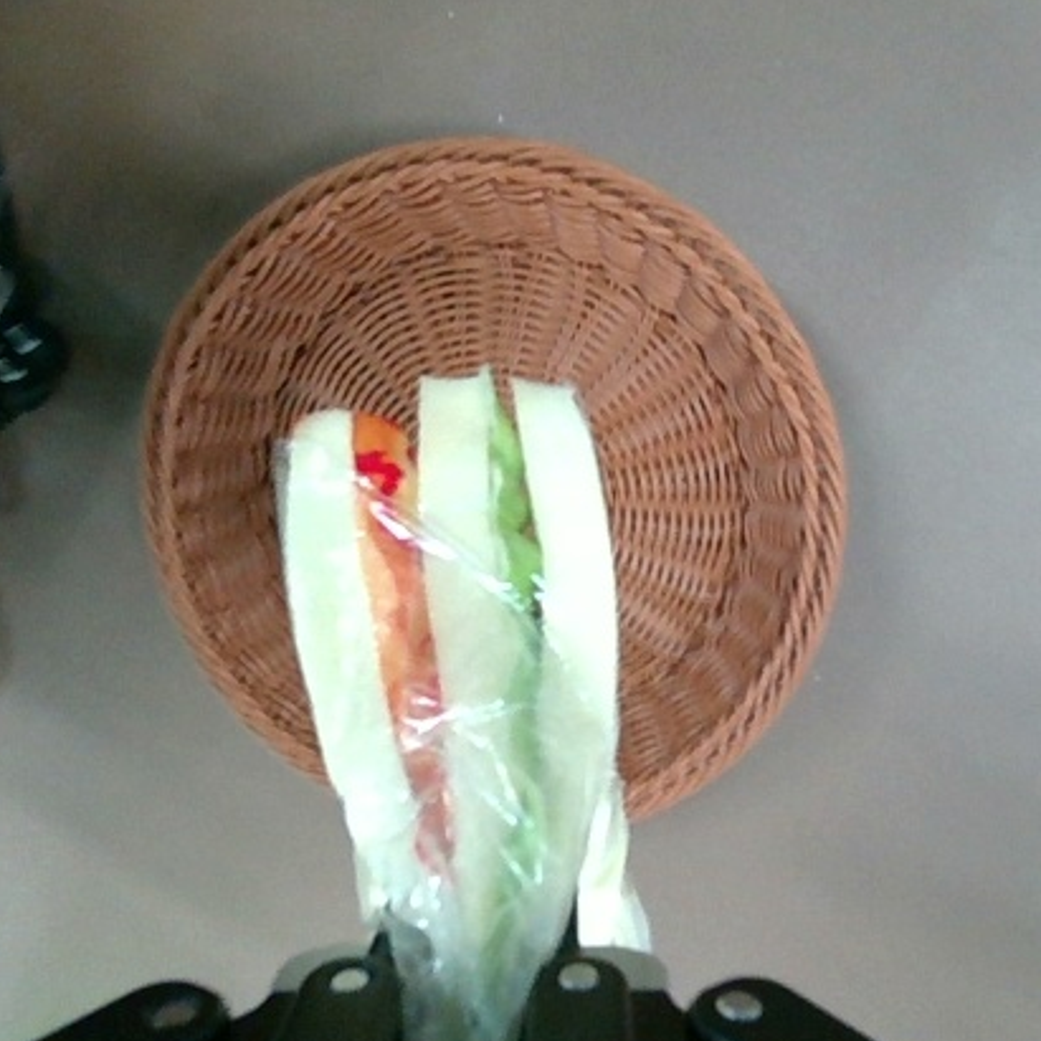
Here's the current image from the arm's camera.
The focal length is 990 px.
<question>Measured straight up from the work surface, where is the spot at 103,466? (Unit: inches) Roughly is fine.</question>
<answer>Measured up from the work surface, the spot at 103,466 is at 0 inches.</answer>
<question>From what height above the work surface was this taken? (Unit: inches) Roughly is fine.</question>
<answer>The lens's height over the work surface is 17 inches.</answer>
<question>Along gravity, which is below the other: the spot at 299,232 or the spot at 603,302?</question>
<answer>Of the spot at 299,232 and the spot at 603,302, the spot at 603,302 is lower.</answer>
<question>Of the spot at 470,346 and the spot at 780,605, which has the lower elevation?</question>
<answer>Of the spot at 470,346 and the spot at 780,605, the spot at 470,346 is lower.</answer>
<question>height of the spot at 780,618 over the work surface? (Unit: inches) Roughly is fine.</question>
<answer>The spot at 780,618 is 2 inches above the work surface.</answer>
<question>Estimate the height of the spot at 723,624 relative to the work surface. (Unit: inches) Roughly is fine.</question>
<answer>Measured up from the work surface, the spot at 723,624 is at 1 inch.</answer>
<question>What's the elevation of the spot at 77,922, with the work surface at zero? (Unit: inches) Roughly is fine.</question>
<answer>Relative to the work surface, the height of the spot at 77,922 is 0 inches.</answer>
